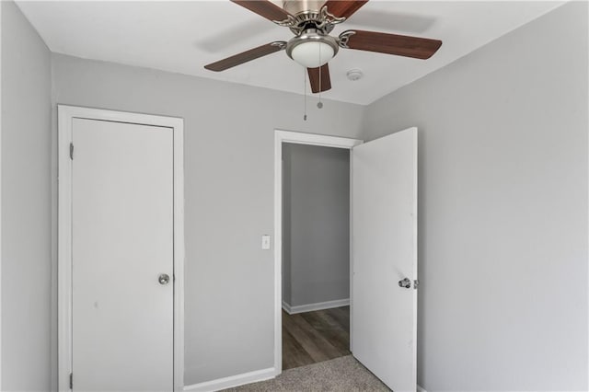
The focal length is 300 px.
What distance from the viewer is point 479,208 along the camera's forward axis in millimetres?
1796

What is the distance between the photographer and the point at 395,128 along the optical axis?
2486 mm

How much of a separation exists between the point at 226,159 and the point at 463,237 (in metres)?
1.73

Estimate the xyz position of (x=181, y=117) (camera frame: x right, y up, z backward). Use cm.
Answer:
(-82, 57, -219)

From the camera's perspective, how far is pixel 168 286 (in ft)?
6.98

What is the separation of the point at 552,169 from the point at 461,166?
0.51 metres

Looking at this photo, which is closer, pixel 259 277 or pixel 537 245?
pixel 537 245

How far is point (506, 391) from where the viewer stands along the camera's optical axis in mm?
1631

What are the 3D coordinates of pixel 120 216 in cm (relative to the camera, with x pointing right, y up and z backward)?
(-116, -14, -201)

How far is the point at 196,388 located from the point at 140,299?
79 cm

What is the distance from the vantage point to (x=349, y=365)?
103 inches

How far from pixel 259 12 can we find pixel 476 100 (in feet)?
4.67

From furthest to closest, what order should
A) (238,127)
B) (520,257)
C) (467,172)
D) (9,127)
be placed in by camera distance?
(238,127) > (467,172) > (520,257) > (9,127)

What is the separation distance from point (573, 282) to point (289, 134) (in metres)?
1.96

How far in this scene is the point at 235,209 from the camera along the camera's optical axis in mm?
2330

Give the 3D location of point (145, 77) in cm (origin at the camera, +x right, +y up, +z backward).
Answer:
(-103, 82, -209)

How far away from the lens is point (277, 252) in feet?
8.05

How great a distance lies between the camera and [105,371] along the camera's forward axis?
1981 millimetres

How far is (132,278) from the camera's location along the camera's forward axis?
80.0 inches

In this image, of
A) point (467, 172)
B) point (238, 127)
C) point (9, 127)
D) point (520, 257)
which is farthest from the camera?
point (238, 127)

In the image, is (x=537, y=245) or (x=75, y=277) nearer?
(x=537, y=245)

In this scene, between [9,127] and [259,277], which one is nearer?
[9,127]

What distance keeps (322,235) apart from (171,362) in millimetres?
2347
